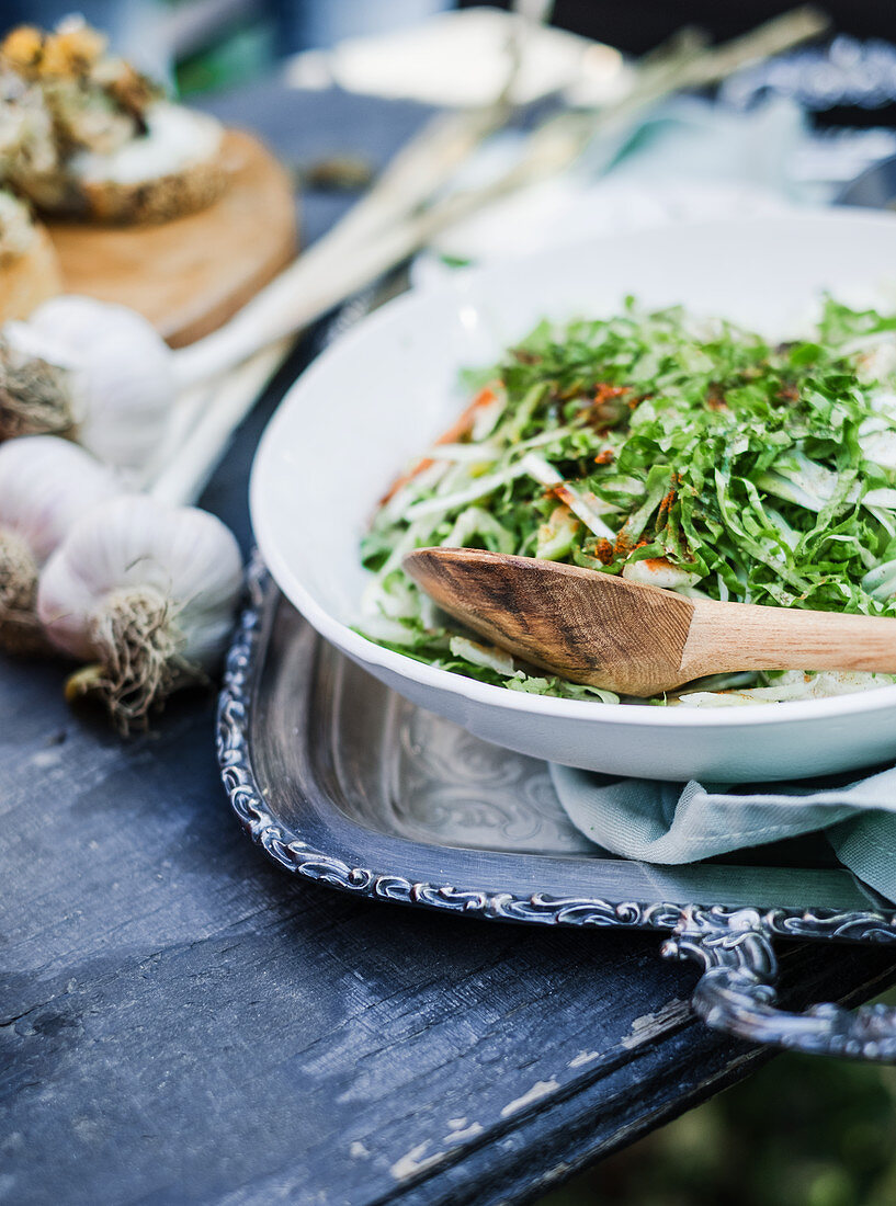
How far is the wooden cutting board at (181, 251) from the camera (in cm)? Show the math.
Endpoints: (64, 290), (287, 172)
Actual size ≈ 8.7 cm
Size in the image = √((287 - 64)² + (290 - 172)²) = 252 px
Focal length ≈ 2740 px
Distance from the camera = focal length · actual size / size in the image = 2740 · 8.7 / 252 = 94.6 cm
